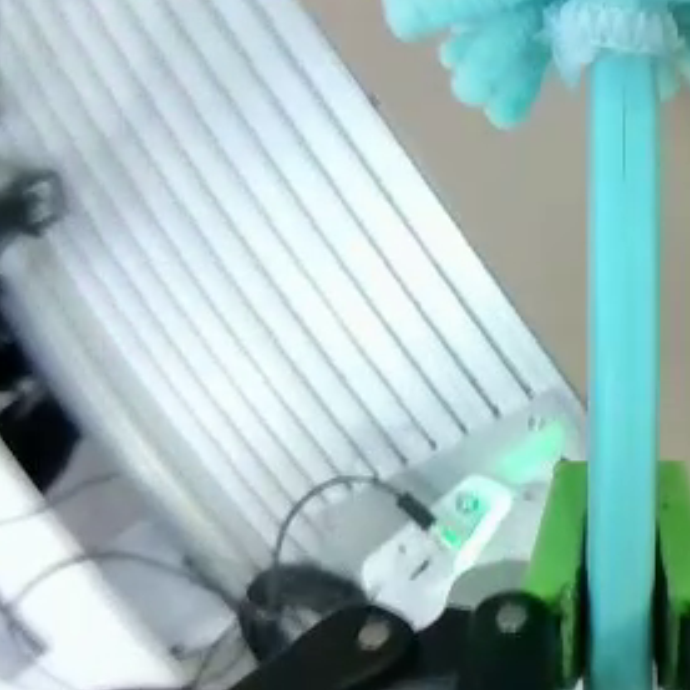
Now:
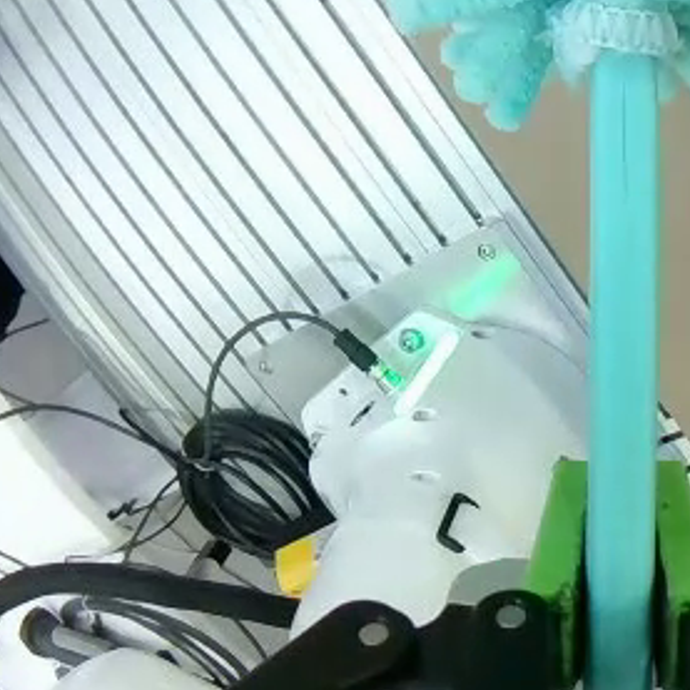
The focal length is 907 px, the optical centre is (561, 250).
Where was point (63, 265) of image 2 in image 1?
[136, 423]
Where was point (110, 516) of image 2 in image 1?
[173, 653]
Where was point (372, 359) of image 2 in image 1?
[431, 520]
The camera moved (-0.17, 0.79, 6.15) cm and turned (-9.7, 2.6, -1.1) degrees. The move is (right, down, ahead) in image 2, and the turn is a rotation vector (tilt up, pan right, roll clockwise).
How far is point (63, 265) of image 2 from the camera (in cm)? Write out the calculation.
Same point in image 1: (136, 423)
Lens distortion: too large to triangulate
Depth by eye ~ 68.8 cm
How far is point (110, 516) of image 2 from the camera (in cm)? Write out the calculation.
Same point in image 1: (173, 653)
Lens distortion: too large to triangulate
Depth by eye ~ 74.7 cm
